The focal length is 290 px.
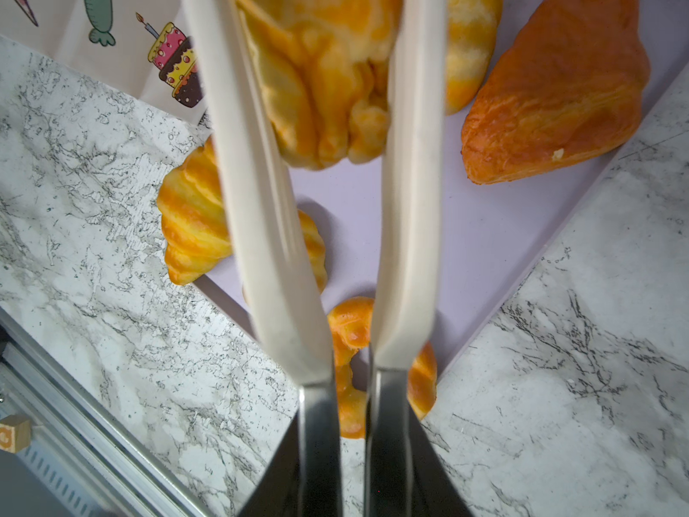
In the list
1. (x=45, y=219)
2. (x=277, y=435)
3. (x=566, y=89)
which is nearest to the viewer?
(x=566, y=89)

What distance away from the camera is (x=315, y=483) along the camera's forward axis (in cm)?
6.5

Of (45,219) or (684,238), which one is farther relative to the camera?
(45,219)

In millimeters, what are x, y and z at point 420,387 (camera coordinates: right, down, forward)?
(55, 87, 208)

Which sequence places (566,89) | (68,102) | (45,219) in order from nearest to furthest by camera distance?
(566,89), (68,102), (45,219)

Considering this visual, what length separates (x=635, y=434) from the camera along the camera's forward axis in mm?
207

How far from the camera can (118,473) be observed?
342 millimetres

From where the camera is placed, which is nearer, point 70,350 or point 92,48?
point 92,48

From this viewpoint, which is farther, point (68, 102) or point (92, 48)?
point (68, 102)

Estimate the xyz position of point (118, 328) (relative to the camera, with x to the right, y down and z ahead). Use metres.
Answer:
(-0.240, 0.069, 0.323)

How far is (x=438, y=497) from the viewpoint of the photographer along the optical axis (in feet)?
0.204

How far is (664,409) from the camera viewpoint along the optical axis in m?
0.201

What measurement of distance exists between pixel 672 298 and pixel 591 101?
14.4 centimetres

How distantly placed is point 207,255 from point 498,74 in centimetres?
24.4

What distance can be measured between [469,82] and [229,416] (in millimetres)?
343

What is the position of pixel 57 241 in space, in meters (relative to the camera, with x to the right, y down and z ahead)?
(-0.315, -0.018, 0.334)

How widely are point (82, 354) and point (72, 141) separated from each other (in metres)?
0.218

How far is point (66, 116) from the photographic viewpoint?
315 mm

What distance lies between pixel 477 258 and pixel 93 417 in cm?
43.7

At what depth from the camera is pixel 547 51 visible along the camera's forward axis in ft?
0.529

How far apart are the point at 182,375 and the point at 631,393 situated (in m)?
0.389

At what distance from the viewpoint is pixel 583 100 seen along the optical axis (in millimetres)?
162

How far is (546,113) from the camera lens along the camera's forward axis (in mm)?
170
